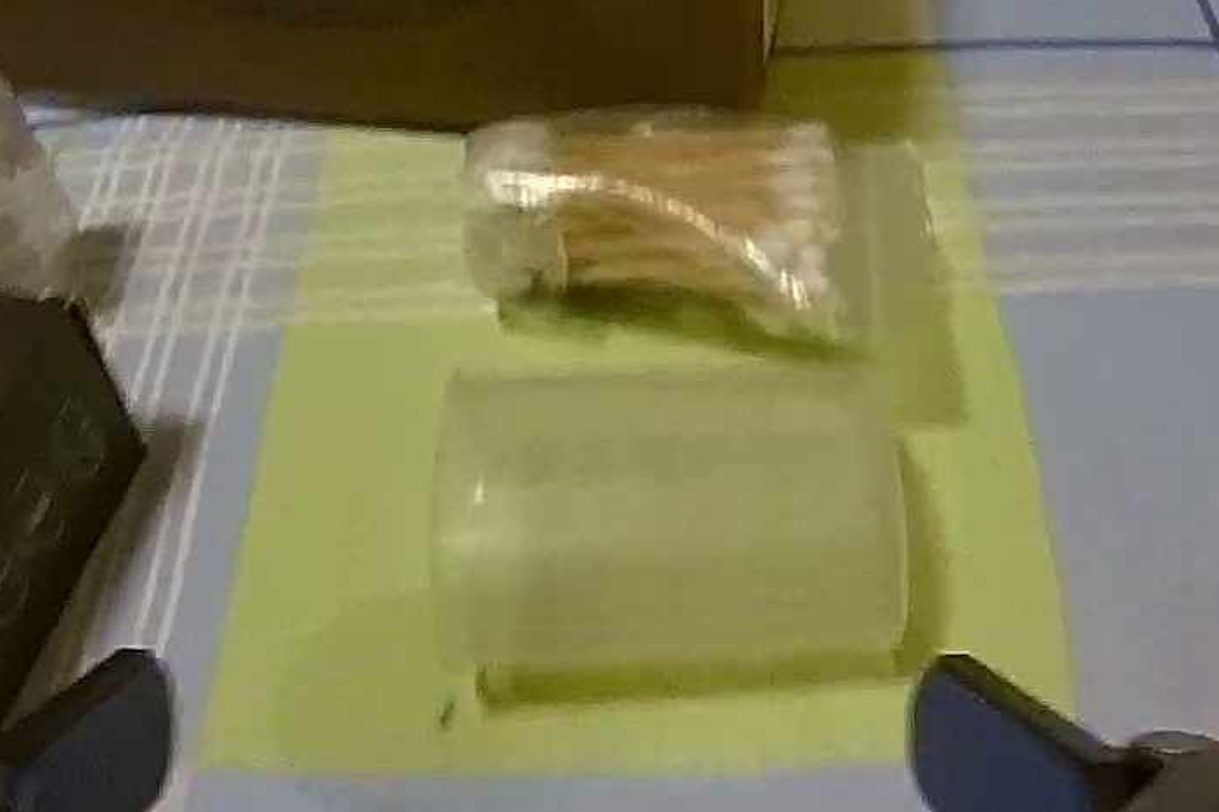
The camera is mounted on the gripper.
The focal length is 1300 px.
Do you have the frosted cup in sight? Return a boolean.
True

